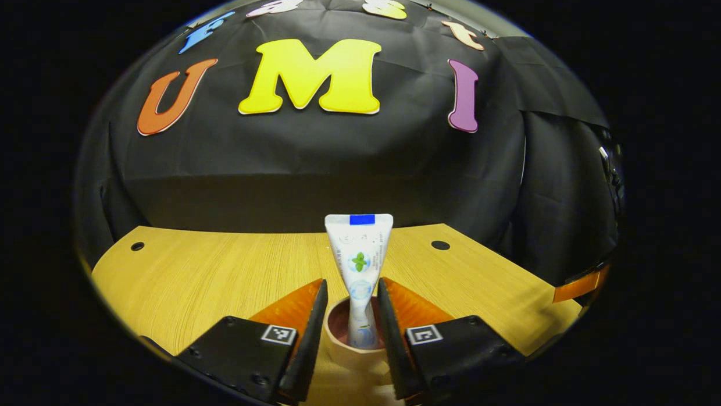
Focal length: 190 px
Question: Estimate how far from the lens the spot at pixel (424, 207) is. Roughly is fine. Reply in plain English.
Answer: The spot at pixel (424, 207) sits about 575 millimetres away.

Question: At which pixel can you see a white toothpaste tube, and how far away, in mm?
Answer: (359, 266), 125 millimetres

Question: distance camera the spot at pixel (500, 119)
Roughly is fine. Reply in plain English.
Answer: Close to 517 millimetres.

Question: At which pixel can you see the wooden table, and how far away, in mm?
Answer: (217, 273), 256 millimetres

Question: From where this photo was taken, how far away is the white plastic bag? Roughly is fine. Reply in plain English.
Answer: I don't see the white plastic bag anywhere in the frame.

